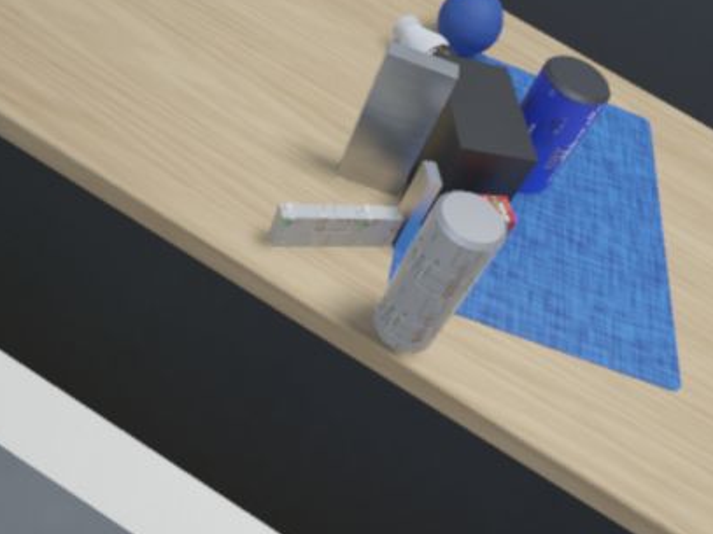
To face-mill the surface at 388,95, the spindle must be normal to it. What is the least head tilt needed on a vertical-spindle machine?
90 degrees
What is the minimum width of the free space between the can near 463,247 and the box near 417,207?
5cm
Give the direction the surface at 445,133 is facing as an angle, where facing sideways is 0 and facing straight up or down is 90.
0 degrees
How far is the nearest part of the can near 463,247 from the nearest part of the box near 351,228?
5cm
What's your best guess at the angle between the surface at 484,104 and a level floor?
0 degrees
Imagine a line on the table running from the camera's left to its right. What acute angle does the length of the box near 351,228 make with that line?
15 degrees
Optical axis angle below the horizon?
47 degrees
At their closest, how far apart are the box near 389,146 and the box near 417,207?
4cm
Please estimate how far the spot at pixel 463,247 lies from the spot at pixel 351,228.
15cm
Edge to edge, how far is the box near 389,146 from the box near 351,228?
5cm
